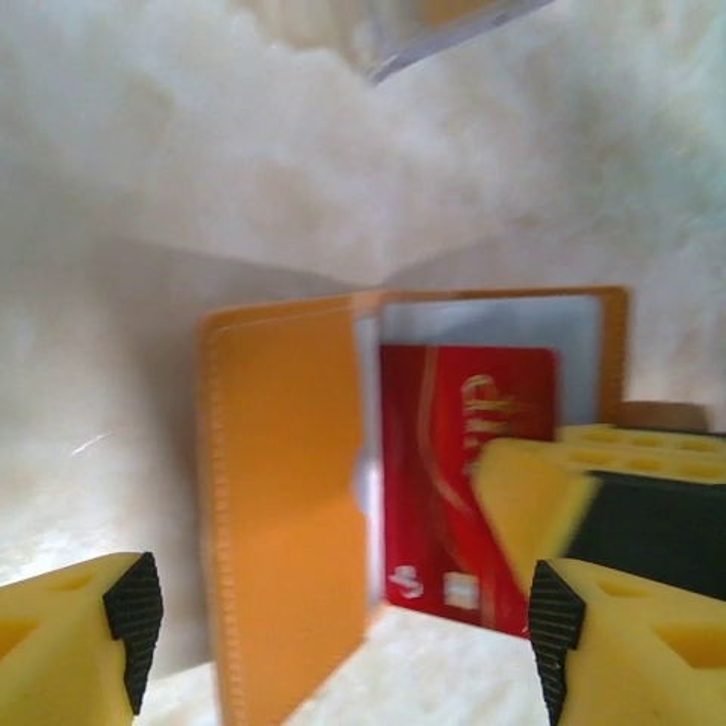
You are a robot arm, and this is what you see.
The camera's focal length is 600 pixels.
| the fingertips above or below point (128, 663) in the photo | Above. |
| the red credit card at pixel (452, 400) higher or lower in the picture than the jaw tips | Higher. |
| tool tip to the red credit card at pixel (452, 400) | 8.5cm. |
